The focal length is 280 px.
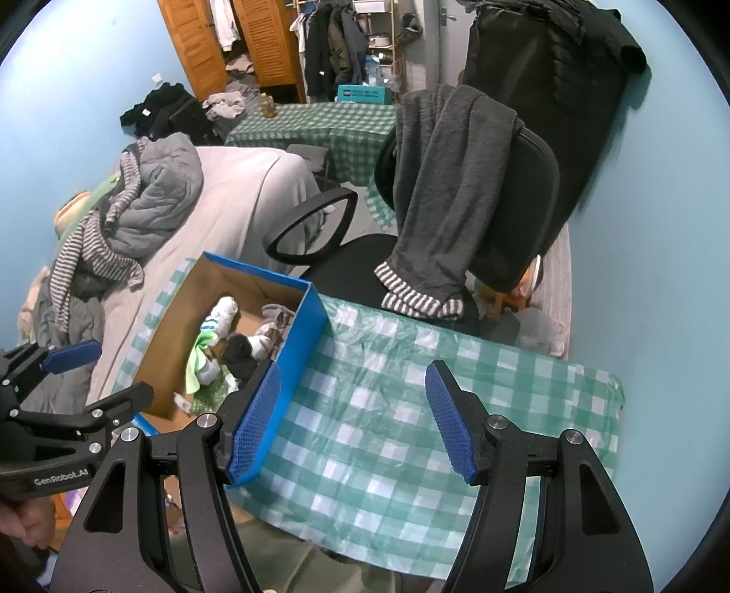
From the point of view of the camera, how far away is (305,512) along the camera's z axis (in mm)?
322

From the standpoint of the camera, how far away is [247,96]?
164.2 centimetres

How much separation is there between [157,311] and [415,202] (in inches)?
25.93

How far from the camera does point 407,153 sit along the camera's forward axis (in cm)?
57.7

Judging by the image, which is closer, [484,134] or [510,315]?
[484,134]

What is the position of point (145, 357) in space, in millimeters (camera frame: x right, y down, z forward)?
(-337, 102, 359)

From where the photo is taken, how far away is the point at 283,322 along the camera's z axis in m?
0.420

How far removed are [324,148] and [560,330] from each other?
1.466 m

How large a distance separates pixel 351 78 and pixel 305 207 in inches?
63.10

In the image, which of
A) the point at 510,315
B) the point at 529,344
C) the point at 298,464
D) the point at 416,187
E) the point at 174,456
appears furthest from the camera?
the point at 529,344

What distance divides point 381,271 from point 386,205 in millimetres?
905

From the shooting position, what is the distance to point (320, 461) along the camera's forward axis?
1.190 feet

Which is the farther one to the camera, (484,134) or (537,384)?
(484,134)

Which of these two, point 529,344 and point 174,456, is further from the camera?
point 529,344

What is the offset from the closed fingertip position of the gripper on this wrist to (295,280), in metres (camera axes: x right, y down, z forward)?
(-0.080, -0.056, 0.253)

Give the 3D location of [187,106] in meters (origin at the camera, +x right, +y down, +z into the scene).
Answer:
(-1.154, -1.312, 1.386)

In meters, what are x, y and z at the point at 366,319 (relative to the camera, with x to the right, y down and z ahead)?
(0.022, 0.041, 0.465)

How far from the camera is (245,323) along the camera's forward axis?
487 millimetres

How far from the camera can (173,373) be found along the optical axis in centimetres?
42.2

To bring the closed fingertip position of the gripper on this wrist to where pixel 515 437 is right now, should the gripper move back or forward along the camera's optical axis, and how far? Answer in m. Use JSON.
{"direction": "back", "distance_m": 0.061}

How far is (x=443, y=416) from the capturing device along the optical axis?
9.9 cm

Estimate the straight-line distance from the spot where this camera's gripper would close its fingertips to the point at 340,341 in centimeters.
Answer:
32.5

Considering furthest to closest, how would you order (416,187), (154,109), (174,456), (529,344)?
(154,109) > (529,344) > (416,187) > (174,456)

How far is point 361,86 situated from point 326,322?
1.868 meters

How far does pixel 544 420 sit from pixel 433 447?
0.623 ft

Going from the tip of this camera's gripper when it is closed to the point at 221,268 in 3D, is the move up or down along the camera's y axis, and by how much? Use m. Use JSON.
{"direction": "up", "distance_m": 0.084}

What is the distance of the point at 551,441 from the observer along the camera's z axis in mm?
68
